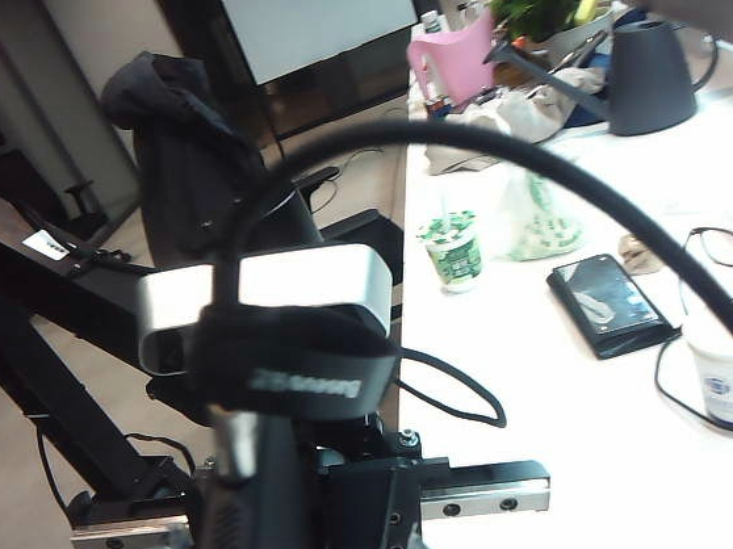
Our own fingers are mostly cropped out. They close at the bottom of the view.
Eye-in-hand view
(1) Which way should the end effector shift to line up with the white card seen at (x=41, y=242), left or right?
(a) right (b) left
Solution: (b) left
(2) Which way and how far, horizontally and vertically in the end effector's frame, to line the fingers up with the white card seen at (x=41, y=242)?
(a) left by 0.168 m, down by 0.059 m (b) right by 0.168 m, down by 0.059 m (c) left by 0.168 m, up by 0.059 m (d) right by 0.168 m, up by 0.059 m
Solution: (a) left by 0.168 m, down by 0.059 m
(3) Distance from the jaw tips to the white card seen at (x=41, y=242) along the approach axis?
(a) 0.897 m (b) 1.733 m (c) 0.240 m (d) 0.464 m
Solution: (c) 0.240 m
